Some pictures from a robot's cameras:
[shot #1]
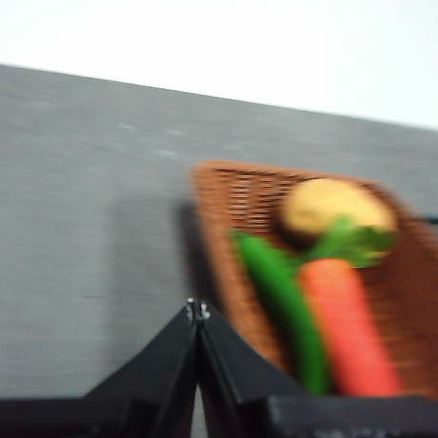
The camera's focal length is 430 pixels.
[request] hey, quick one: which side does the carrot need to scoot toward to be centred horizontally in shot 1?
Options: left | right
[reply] left
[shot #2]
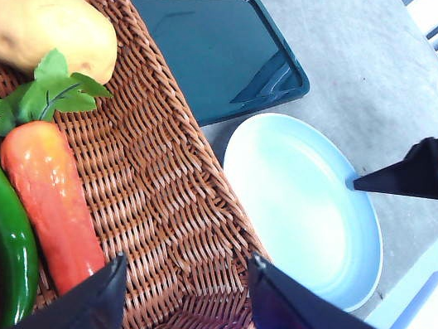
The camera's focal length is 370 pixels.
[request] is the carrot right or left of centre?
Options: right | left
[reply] left
